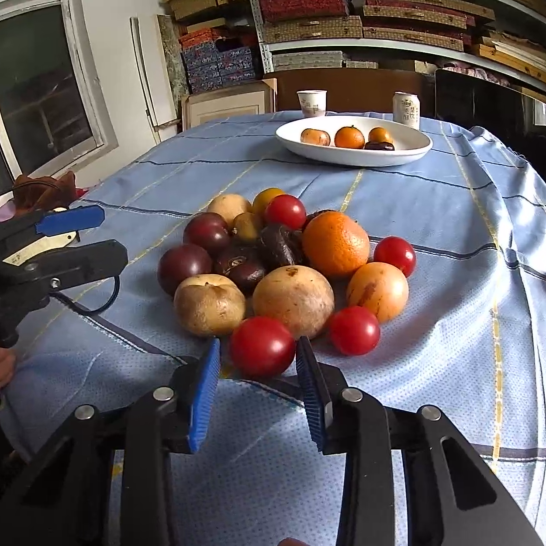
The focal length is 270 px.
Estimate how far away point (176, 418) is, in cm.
6.7
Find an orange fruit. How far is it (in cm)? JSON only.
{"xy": [336, 245], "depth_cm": 15.8}
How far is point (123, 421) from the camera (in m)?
0.063
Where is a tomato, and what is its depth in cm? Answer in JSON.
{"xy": [263, 347], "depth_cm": 11.3}
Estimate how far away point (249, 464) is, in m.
0.089
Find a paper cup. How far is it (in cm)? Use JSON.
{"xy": [312, 101], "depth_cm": 53.4}
